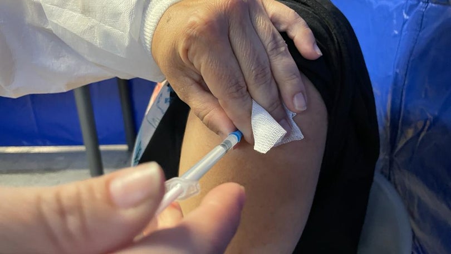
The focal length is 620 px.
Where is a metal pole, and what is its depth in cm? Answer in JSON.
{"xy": [89, 130], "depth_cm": 118.9}
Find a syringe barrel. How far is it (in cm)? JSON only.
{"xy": [211, 158], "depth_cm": 44.1}
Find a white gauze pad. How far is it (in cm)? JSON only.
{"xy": [271, 129], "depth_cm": 49.9}
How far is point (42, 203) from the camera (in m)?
0.341
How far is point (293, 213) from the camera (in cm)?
53.7
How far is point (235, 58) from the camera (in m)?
0.498
